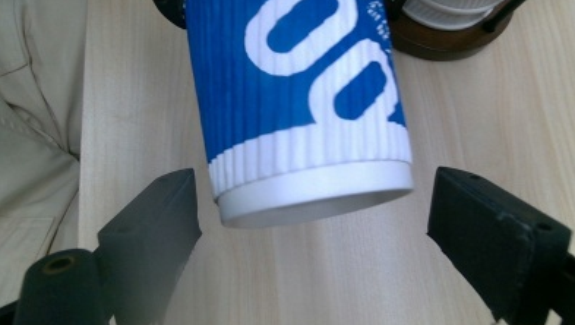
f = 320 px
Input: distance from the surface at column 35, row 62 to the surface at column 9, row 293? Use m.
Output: 0.190 m
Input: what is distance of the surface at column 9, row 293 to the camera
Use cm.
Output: 23.1 cm
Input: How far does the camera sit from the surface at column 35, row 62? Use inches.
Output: 10.8 in
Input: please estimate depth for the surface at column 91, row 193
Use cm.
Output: 18.0 cm
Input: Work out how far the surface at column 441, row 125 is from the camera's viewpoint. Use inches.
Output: 7.9 in
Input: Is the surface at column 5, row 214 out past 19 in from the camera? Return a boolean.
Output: False
